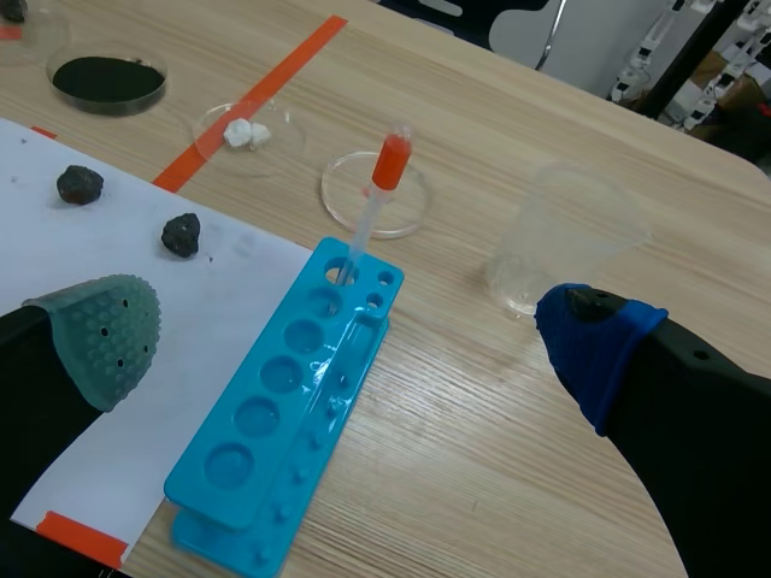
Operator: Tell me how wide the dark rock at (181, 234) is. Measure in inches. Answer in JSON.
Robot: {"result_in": 0.9}
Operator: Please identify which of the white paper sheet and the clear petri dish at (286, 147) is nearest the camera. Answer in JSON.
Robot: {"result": "white paper sheet"}
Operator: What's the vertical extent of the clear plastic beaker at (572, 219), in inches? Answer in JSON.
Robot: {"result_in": 3.7}
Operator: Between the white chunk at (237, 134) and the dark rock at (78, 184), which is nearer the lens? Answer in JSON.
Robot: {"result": "dark rock"}
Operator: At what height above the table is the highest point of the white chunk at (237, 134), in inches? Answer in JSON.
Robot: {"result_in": 0.6}
